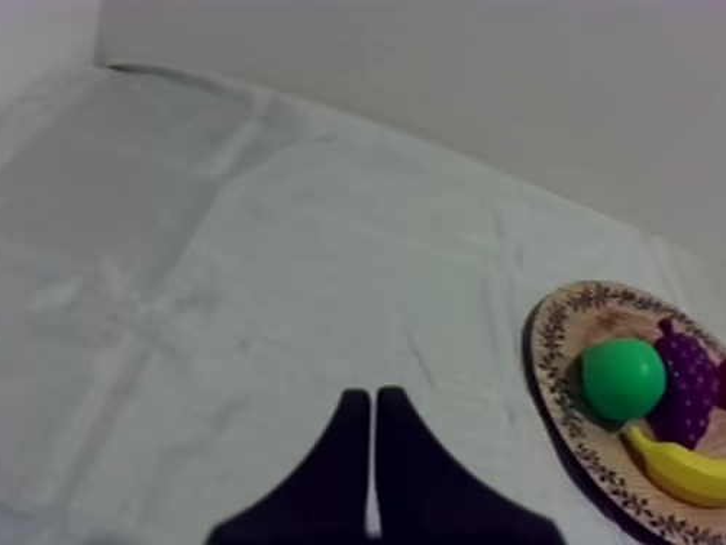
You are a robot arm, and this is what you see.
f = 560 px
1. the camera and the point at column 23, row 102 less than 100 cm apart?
Yes
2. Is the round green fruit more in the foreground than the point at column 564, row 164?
Yes
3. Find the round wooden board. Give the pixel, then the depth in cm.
column 568, row 341, 44 cm
